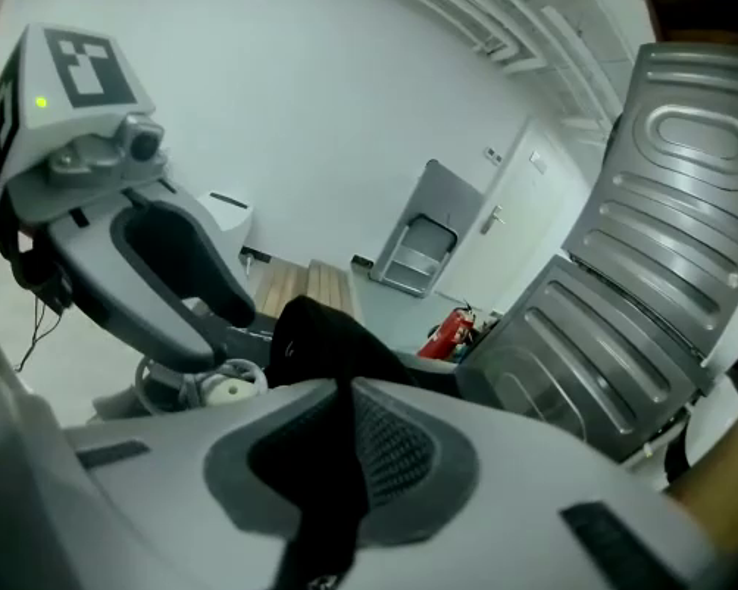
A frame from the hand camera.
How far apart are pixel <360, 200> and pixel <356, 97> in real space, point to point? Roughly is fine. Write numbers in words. Three feet.
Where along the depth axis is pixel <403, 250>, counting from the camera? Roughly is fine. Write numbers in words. Six feet.
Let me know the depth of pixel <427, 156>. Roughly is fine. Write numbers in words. Five feet.
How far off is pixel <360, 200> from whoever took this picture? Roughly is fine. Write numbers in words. Six feet.
